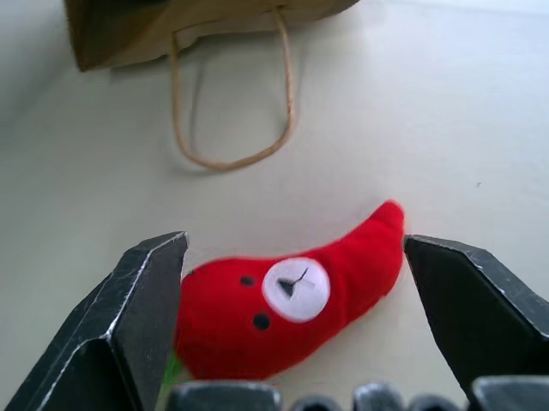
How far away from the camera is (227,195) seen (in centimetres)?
18.5

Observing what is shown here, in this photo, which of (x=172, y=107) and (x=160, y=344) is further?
(x=172, y=107)

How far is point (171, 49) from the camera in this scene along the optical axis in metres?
0.239

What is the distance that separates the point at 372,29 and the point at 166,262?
0.212 metres

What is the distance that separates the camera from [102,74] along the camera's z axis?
0.248m

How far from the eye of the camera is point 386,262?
0.443ft

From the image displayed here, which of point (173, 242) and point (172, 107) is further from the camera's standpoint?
point (172, 107)

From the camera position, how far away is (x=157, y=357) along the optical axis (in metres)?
0.073

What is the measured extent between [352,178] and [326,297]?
0.073 meters

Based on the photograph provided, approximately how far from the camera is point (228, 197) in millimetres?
184

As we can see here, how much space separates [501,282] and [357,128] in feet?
0.443

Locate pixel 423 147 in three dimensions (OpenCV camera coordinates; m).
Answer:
(0.080, -0.031, 0.175)

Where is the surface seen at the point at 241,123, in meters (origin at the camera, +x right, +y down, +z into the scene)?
(-0.018, -0.051, 0.207)

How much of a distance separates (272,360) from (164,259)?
2.31 inches

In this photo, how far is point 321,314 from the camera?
124 mm

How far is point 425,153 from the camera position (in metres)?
0.173

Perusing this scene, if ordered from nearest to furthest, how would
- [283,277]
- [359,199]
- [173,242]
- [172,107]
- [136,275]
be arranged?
[136,275] < [173,242] < [283,277] < [359,199] < [172,107]

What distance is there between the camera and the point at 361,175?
0.175 m

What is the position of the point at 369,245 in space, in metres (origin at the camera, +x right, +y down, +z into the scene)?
(0.040, 0.015, 0.137)

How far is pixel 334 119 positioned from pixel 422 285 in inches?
4.87

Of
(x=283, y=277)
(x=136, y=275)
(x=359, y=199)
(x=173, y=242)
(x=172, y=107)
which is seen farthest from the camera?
(x=172, y=107)

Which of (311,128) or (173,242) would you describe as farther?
(311,128)
